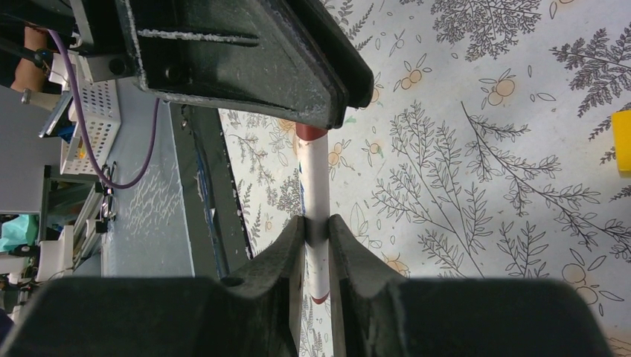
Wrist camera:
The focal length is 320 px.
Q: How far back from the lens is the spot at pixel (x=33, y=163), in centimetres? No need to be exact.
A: Approximately 193 cm.
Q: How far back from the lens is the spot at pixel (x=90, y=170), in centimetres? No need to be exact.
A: Approximately 81 cm.
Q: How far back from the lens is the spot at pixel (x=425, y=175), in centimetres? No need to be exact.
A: Approximately 21 cm.
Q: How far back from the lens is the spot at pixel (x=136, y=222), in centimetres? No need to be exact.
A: Approximately 60 cm.
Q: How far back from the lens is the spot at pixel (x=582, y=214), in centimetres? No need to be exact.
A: Approximately 16 cm.
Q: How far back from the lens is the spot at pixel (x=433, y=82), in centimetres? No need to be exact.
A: Approximately 22 cm.
